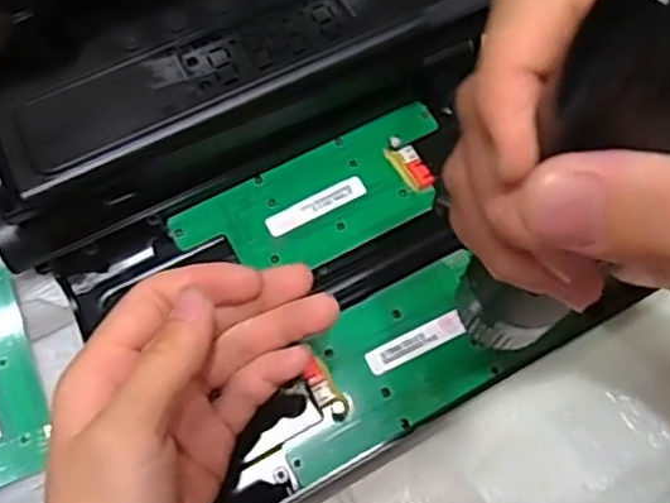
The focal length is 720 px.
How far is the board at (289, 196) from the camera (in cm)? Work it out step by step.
Opposite edges: (177, 246), (438, 121)
True size ~ 13.5 cm
Size in the image = sqrt((438 - 177)**2 + (246 - 121)**2) = 289 px
Distance from the camera = focal length * true size / size in the image = 720 * 13.5 / 289 = 33.6 cm
